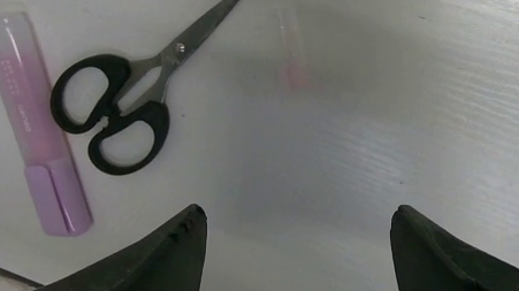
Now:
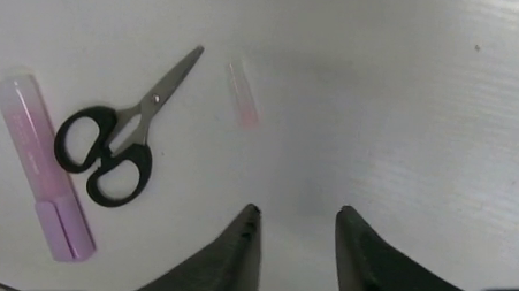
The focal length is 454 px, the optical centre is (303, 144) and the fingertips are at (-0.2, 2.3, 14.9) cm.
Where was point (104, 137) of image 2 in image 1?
[113, 92]
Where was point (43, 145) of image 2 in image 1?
[36, 98]
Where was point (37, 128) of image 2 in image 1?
[30, 77]
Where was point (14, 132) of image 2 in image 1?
[1, 81]
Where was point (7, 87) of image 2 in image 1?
out of view
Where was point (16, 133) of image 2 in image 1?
[4, 82]
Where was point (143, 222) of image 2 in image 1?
[153, 193]
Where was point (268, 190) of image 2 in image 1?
[309, 165]
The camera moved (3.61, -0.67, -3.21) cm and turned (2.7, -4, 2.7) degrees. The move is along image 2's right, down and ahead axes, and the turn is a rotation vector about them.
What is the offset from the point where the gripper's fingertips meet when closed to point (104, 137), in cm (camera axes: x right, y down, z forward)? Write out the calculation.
Same point in image 1: (113, 92)
Lens distortion: small
Corrected for the turn = (113, 92) rotated by (-2.7, 4, -2.7) degrees = (148, 123)
Parallax in x = 148 - 104 = 44 px
Pixels from centre = 148 - 303 = -155 px
Depth = (focal length * move right - pixels from centre * move ahead) / parallax = (454 * 3.61 - (-155) * (-3.21)) / 44 = (1638.94 - 497.55) / 44 = 1141.39 / 44 = 25.9 cm
Right of the camera = (x - centre x) * depth / focal length = (104 - 303) * 25.9 / 454 = -11.4 cm
Down from the camera = (y - centre y) * depth / focal length = (137 - 144) * 25.9 / 454 = -0.4 cm
From the fingertips = (right, down, depth) - fingertips = (-11.4, -0.4, 25.9) - (-0.2, 2.3, 14.9) = (-11.2, -2.7, 11.0) cm
Between the fingers? no
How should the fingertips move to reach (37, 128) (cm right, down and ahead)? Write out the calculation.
Same point in image 1: (30, 77)
Lens distortion: small
Corrected for the turn = (30, 77) rotated by (-2.7, 4, -2.7) degrees = (71, 112)
Parallax in x = 71 - 37 = 34 px
Pixels from centre = 71 - 303 = -232 px
Depth = (focal length * move right - pixels from centre * move ahead) / parallax = (454 * 3.61 - (-232) * (-3.21)) / 34 = (1638.94 - 744.72) / 34 = 894.22 / 34 = 26.3 cm
Right of the camera: about -15.6 cm
Down from the camera: about -1.0 cm
From the fingertips = (right, down, depth) - fingertips = (-15.6, -1.0, 26.3) - (-0.2, 2.3, 14.9) = (-15.4, -3.3, 11.4) cm
Between the fingers? no
